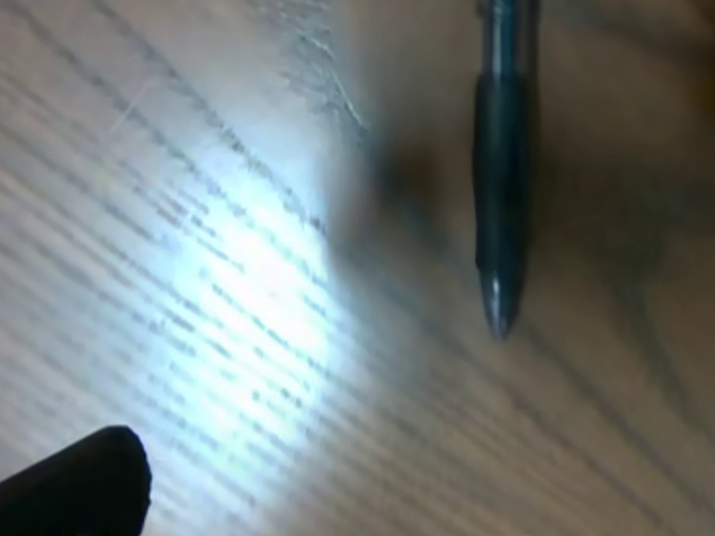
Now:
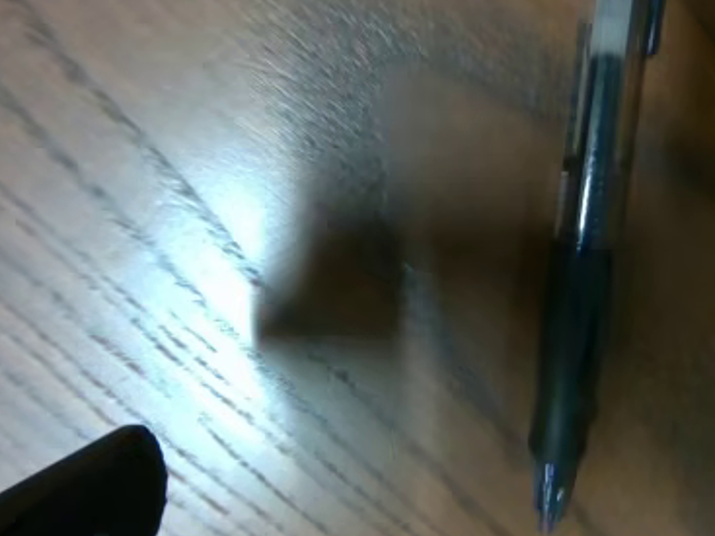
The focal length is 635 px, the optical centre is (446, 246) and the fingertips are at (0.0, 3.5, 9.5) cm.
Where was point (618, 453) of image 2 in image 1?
[555, 269]
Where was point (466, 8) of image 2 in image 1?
out of view
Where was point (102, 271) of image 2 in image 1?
[106, 149]
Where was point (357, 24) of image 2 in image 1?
out of view
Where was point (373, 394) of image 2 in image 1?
[341, 237]
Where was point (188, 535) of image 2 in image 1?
[200, 377]
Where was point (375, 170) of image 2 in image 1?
[325, 39]
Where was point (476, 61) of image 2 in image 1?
out of view
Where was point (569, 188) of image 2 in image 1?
[484, 32]
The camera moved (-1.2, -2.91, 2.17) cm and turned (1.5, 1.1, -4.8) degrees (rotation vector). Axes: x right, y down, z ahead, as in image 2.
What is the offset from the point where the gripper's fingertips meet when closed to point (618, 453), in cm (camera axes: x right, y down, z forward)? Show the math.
In image 1: (555, 269)
Lens distortion: small
Without the rotation = (555, 269) rotated by (-1.5, -1.1, 4.8) degrees = (540, 294)
Shift in y = 294 - 453 = -159 px
Pixels from centre = 294 - 246 = 48 px
Depth = (focal length * move down - pixels from centre * move ahead) / shift = (635 * (-2.91) - 48 * 2.17) / (-159) = (-1847.85 - 104.16) / (-159) = -1952.01 / (-159) = 12.3 cm
Right of the camera = (x - centre x) * depth / focal length = (618 - 446) * 12.3 / 635 = 3.3 cm
Down from the camera = (y - centre y) * depth / focal length = (453 - 246) * 12.3 / 635 = 4.0 cm
Offset = (right, down, depth) - fingertips = (3.3, 4.0, 12.3) - (0.0, 3.5, 9.5) = (3.3, 0.5, 2.8) cm
If I closed now, would that point be between the fingertips? no
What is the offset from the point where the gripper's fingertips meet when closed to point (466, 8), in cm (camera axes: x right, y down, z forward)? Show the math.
In image 1: out of view, so can't triangulate
Depth ≈ 10.5 cm
Right of the camera = (x - centre x) * depth / focal length = (466 - 446) * 10.5 / 635 = 0.3 cm
Down from the camera = (y - centre y) * depth / focal length = (8 - 246) * 10.5 / 635 = -3.9 cm
Offset = (right, down, depth) - fingertips = (0.3, -3.9, 10.5) - (0.0, 3.5, 9.5) = (0.3, -7.4, 1.0) cm
If I closed now, would that point be between the fingertips? no
